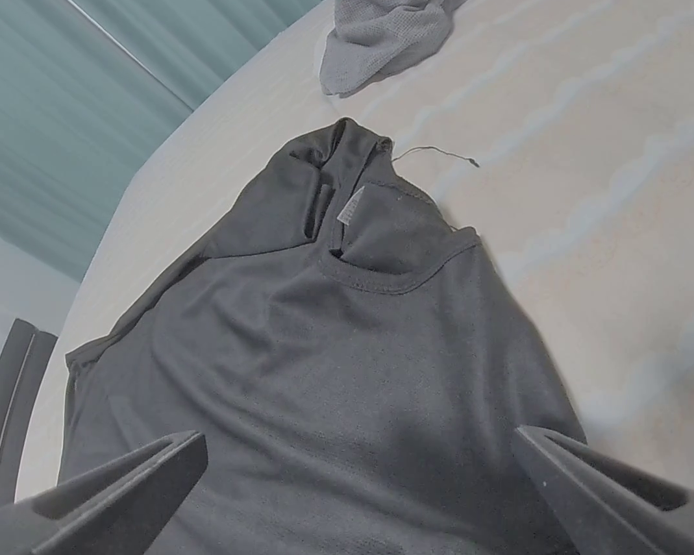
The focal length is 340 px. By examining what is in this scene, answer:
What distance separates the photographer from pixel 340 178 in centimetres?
27.4

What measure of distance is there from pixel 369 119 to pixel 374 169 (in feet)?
0.27

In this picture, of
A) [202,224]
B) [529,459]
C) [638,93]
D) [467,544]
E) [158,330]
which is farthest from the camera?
[202,224]

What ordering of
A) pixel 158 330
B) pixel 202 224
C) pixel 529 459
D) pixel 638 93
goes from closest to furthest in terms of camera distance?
1. pixel 529 459
2. pixel 638 93
3. pixel 158 330
4. pixel 202 224

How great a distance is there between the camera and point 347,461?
0.495 feet

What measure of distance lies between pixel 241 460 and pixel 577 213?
23.8cm

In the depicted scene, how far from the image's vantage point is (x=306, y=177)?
28.0 cm

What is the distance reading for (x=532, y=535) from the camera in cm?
9.3

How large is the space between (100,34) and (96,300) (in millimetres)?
1367

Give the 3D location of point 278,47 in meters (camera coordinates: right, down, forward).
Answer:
(-0.194, -0.645, 0.822)

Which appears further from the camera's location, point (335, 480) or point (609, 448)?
point (335, 480)

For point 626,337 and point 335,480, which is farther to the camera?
point 335,480

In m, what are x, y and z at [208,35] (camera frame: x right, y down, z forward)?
(-0.627, -1.079, 1.236)

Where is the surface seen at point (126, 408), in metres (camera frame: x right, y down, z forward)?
(-0.234, 0.140, 0.306)

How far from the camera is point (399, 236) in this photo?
183 mm

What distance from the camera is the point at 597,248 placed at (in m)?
0.13

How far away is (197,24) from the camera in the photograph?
46.70 inches

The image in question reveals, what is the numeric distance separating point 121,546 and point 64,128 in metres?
2.13

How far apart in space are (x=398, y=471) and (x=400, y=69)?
36.0cm

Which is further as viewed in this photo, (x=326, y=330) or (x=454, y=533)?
(x=326, y=330)

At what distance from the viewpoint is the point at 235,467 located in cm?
19.0

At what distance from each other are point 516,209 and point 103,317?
649 millimetres

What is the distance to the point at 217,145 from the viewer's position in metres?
0.60
